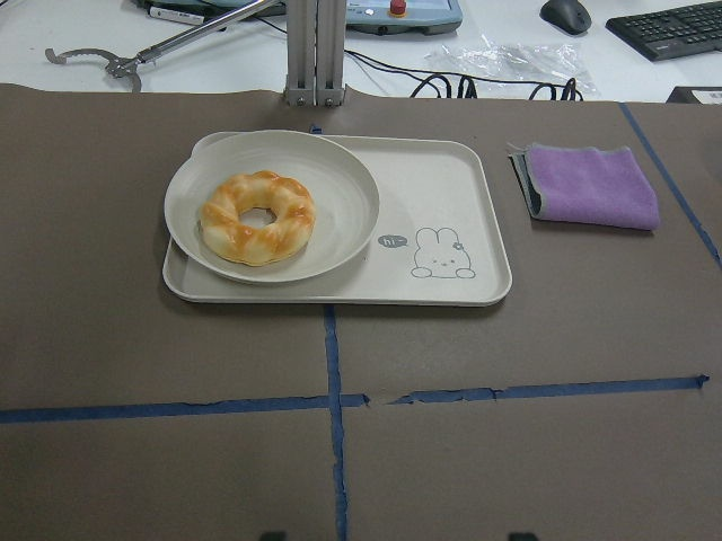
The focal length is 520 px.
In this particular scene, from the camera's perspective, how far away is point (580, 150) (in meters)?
0.600

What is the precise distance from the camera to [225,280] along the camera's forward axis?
452mm

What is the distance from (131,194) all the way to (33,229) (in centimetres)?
9.1

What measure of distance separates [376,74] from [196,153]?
458 millimetres

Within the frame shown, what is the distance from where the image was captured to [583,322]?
0.464 metres

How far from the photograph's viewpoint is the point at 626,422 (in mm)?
409

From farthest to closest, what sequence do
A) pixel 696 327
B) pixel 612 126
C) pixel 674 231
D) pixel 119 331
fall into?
pixel 612 126 > pixel 674 231 > pixel 696 327 > pixel 119 331

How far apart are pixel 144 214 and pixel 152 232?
0.026 m

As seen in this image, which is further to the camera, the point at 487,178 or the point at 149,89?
the point at 149,89

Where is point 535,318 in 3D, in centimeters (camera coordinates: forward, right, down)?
(46.3, 15.3, 4.0)

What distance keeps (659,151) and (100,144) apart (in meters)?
0.640

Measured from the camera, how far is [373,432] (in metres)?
0.387

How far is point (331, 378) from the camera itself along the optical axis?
16.19 inches

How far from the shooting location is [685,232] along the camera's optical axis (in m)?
0.547

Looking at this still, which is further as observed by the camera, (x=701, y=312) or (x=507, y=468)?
(x=701, y=312)

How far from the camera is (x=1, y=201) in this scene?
49.6 centimetres

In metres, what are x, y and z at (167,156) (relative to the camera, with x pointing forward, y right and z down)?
(0.553, -0.205, -0.124)

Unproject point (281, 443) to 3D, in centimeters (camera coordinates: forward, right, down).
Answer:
(37.6, -5.7, 12.2)

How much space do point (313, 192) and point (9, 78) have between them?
0.592 m

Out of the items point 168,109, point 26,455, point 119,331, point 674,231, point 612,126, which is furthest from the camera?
point 612,126

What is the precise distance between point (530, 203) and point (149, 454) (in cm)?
42.5

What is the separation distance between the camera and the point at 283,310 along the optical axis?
446 mm

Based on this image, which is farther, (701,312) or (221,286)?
(701,312)
